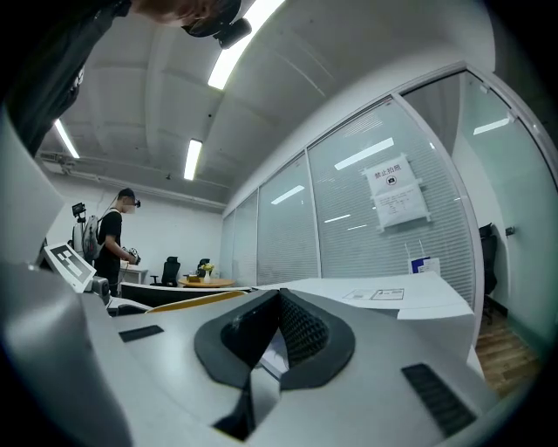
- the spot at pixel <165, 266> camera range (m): 2.49
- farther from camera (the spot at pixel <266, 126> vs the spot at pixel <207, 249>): spot at pixel <207, 249>
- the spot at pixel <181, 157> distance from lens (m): 2.71
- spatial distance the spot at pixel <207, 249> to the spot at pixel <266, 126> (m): 3.25
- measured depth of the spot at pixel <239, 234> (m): 2.50
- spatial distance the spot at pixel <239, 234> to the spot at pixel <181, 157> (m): 2.57
